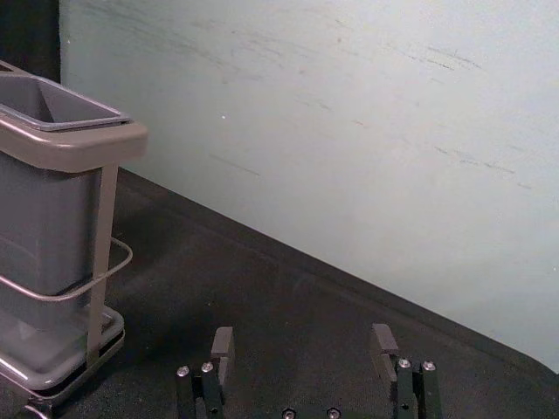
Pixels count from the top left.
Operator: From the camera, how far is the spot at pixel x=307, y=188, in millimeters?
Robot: 718
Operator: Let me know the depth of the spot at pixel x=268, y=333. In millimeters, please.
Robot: 300
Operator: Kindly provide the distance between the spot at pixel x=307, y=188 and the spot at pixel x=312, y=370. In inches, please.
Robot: 18.6
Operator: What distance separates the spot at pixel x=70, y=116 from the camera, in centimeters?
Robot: 18.1
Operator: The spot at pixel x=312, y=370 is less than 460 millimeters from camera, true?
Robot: Yes
